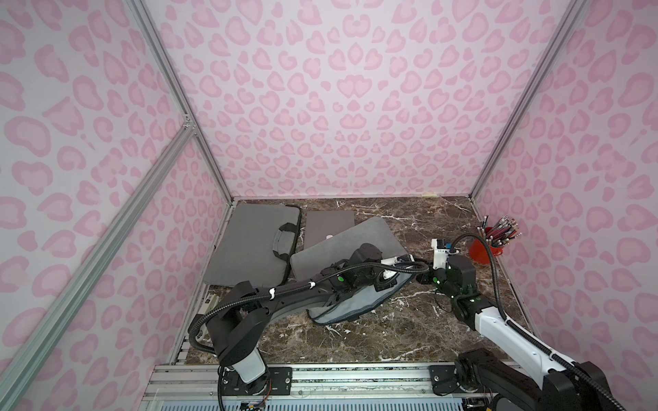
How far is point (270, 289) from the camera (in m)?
0.477
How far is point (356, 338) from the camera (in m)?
0.832
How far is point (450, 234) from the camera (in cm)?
109.5
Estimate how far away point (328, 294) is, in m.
0.566
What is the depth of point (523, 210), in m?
0.960
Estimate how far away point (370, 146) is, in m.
1.077
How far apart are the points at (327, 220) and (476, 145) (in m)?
0.701
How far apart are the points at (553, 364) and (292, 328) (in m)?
0.676
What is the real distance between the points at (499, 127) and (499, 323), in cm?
79.4
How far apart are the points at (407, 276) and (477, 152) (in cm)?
64.6
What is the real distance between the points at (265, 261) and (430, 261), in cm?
59.8
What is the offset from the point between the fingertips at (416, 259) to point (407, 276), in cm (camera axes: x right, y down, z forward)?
-3.8, 5.0, -2.4
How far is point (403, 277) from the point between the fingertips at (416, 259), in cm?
7.8
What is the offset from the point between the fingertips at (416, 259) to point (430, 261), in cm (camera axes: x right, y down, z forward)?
1.8, -0.8, -7.8
